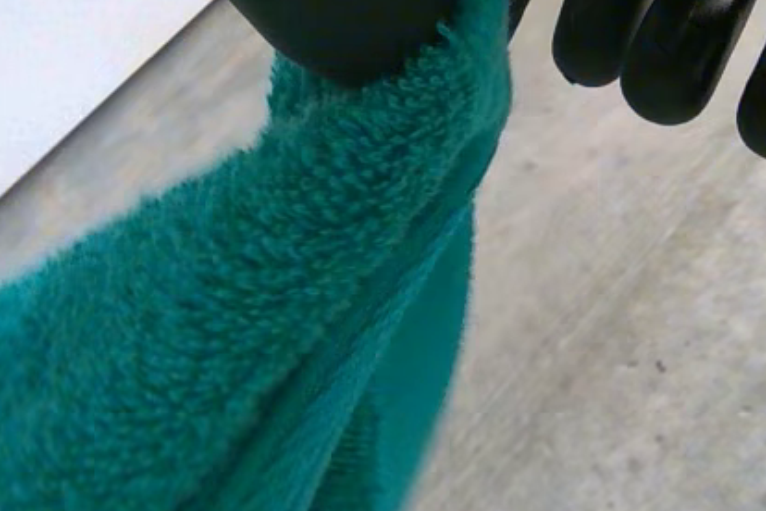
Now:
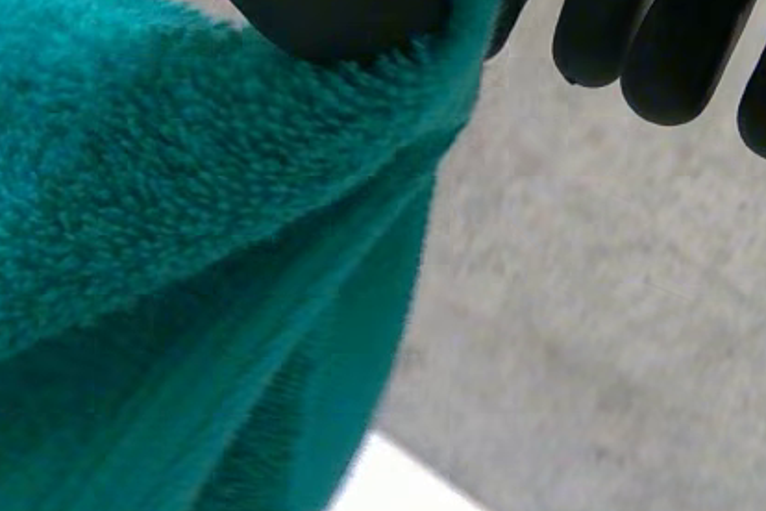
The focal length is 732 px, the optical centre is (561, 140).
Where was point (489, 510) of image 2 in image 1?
out of view
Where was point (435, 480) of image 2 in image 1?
out of view
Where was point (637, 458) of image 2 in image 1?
out of view
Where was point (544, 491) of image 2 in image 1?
out of view
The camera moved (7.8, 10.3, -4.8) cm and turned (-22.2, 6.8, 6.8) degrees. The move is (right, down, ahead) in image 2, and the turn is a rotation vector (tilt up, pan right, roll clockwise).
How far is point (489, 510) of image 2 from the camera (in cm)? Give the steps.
In image 1: out of view, so can't triangulate
Depth ≈ 67.6 cm
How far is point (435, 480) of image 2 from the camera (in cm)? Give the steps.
In image 1: out of view, so can't triangulate
Depth ≈ 67.1 cm
